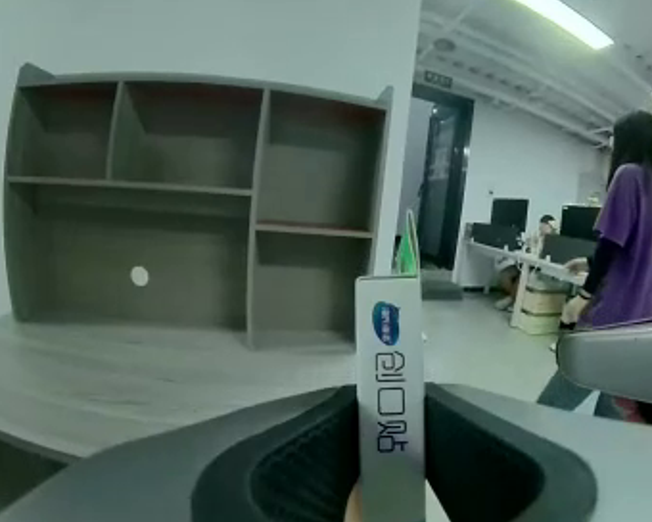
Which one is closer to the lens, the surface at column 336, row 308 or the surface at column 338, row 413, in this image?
The surface at column 338, row 413 is in front.
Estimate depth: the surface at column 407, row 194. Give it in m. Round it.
It's roughly 4.05 m from the lens.
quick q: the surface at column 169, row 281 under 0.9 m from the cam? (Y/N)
Y
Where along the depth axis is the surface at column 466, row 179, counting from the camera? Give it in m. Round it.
I'd say 3.32 m.
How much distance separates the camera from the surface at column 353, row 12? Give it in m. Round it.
Roughly 0.60 m from the viewpoint.
